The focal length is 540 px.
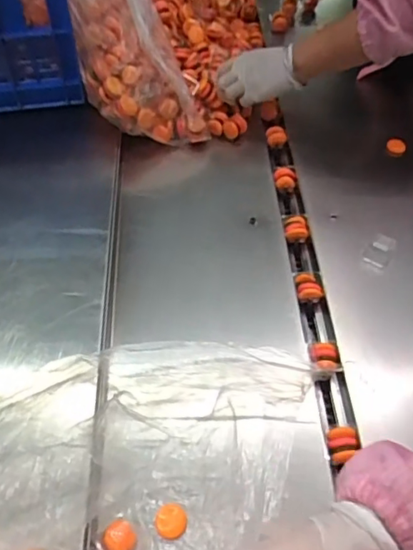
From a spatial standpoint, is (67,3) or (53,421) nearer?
(53,421)

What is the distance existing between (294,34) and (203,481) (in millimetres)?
931

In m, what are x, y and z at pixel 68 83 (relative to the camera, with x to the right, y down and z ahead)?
(-0.218, -0.301, 0.841)

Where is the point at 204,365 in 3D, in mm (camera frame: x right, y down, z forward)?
(-2, 98, 581)

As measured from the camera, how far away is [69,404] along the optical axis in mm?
552

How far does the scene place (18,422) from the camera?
21.16 inches

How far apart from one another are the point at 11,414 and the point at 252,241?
1.211ft

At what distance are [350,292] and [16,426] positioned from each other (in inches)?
21.76

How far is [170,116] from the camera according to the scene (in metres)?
0.827

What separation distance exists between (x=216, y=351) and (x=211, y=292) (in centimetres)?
11.5

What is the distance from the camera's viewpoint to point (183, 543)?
0.493 metres

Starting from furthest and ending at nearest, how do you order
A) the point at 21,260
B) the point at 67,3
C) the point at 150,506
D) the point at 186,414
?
the point at 67,3
the point at 21,260
the point at 186,414
the point at 150,506

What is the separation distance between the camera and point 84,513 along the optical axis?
1.544 ft

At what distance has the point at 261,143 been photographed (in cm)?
85.7

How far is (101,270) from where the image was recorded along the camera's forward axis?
67.5 cm

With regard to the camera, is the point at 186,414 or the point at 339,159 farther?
the point at 339,159

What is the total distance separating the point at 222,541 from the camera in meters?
0.492

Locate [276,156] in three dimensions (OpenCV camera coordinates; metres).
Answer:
(0.111, -0.189, 0.861)

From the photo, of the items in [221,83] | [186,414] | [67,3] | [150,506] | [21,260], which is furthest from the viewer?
[221,83]

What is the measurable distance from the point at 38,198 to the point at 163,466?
1.382ft

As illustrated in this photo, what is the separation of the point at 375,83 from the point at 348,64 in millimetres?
135

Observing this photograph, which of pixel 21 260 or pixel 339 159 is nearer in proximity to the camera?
pixel 21 260

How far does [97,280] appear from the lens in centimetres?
66.3
